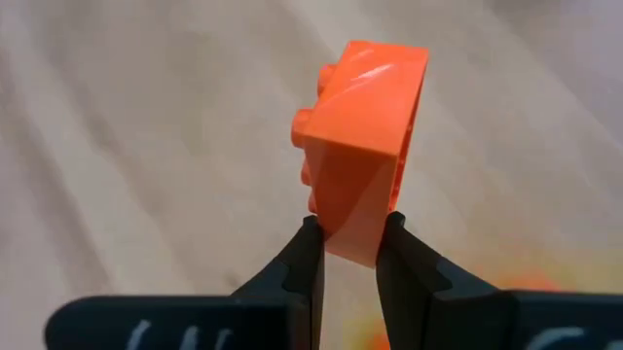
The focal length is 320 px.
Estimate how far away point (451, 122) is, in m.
0.25
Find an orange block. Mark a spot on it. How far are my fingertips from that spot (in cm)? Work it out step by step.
Where the fingertips would meet: at (344, 231), depth ≈ 10.9 cm
Orange block: at (351, 132), depth ≈ 6.6 cm
Forward = object depth - fingertip depth = 6.6 - 10.9 = -4.3 cm
Right of the fingertips ≈ -0.3 cm
Down from the fingertips ≈ -2.8 cm
Distance = √(forward² + right² + down²) = √((-4.3)² + (-0.3)² + (-2.8)²) = 5.1 cm
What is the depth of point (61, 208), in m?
0.23
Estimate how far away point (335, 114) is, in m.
0.07
